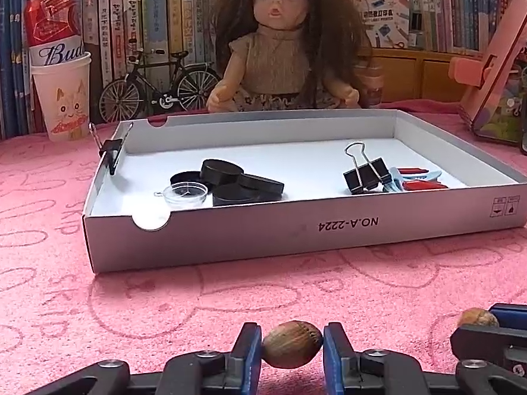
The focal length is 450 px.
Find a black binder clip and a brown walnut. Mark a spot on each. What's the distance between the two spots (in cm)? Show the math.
Black binder clip: at (365, 176), depth ≈ 34.5 cm
Brown walnut: at (292, 346), depth ≈ 15.4 cm
Offset in the image plane ≈ 9.9 cm
Depth offset = 34.5 − 15.4 = 19.1 cm
Total distance = √(offset in the image plane² + depth offset²) = √(9.9² + 19.1²) = 21.5 cm
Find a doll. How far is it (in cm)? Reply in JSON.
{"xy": [281, 37], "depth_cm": 50.3}
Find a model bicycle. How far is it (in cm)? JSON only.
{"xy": [162, 84], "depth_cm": 56.7}
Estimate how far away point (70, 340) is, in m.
0.18
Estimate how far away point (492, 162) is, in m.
0.34
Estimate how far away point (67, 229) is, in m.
0.28
